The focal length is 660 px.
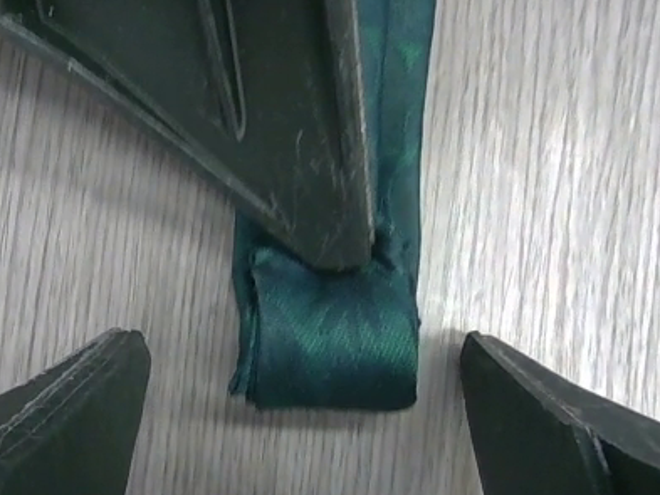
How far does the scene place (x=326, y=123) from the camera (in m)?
0.124

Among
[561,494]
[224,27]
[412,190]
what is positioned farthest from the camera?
[412,190]

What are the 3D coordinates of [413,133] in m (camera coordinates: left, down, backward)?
(-0.019, -0.026, -0.155)

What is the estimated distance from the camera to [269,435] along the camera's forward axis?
0.151m

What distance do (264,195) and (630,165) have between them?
0.093m

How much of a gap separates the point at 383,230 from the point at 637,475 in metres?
0.086

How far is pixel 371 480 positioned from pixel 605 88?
0.365ft

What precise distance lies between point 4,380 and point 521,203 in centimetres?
12.9

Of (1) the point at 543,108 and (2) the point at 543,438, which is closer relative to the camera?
(2) the point at 543,438

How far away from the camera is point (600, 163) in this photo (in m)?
0.162

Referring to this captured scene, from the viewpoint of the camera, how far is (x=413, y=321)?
143 mm

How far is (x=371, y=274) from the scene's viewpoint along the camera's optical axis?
14.3 cm

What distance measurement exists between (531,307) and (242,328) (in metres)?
0.068

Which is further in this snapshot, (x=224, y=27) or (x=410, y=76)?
(x=410, y=76)

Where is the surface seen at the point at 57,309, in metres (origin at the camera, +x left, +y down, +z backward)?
(0.064, 0.015, -0.152)

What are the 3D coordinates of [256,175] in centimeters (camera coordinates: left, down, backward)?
(1.4, -1.4, -12.9)

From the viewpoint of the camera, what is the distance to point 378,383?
140 mm

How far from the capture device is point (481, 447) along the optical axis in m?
0.136

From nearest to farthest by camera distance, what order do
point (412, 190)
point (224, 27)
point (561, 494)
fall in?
point (561, 494) < point (224, 27) < point (412, 190)

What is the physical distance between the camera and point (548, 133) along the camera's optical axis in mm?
163

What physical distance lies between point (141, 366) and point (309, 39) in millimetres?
79

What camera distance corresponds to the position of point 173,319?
15.3 centimetres

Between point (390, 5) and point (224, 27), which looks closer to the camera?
point (224, 27)
